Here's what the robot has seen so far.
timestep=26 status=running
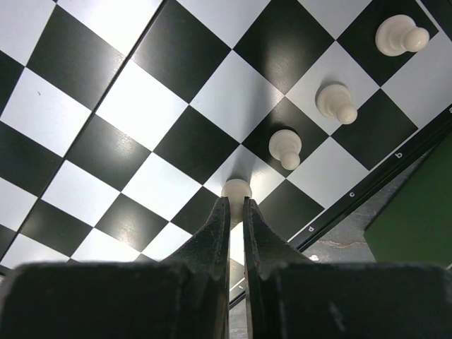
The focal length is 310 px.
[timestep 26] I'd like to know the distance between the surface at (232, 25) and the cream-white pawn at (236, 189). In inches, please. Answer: Approximately 3.0 inches.
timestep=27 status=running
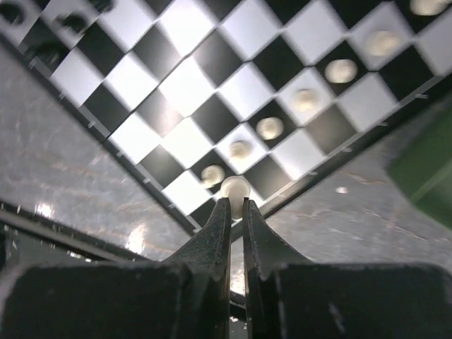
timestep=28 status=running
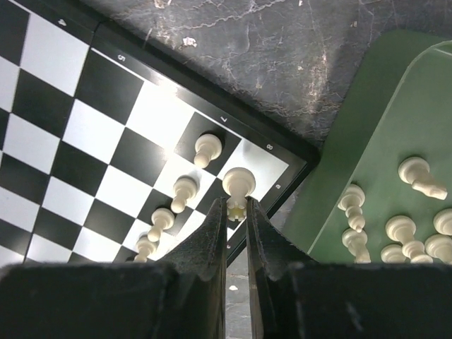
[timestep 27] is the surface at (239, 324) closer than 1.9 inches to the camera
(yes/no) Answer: No.
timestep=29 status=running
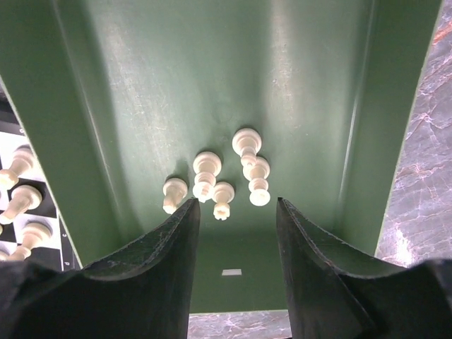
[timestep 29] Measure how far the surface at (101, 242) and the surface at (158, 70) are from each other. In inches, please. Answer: Approximately 4.8 inches.
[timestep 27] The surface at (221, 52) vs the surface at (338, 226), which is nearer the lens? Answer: The surface at (221, 52).
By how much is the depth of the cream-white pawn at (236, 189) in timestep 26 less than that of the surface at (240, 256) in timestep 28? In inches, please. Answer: 3.6 inches.
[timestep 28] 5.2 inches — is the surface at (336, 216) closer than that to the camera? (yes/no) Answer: No.
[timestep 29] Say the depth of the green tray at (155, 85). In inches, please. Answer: Approximately 7.5 inches.
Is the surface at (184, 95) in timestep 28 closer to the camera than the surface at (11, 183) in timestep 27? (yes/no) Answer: Yes.
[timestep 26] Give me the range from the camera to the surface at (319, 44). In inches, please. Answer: Approximately 5.1 inches.
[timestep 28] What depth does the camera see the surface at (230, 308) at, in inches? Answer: Approximately 11.2 inches.
